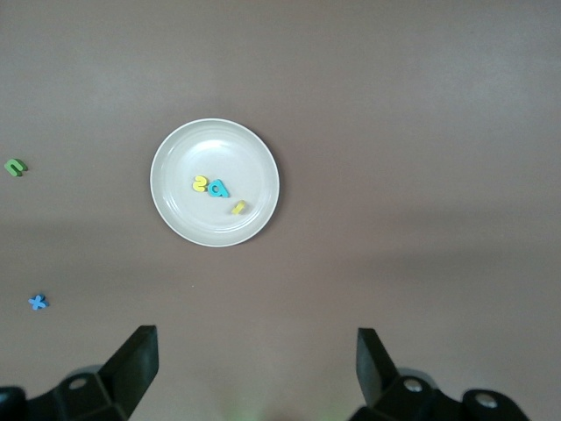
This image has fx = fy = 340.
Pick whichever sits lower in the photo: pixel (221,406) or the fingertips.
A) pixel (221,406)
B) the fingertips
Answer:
A)
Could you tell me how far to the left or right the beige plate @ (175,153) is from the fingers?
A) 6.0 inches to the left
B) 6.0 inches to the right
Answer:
A)
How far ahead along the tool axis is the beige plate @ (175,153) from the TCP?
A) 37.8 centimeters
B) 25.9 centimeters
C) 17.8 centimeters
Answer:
A)
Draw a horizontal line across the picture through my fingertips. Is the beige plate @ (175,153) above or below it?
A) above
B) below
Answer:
A)
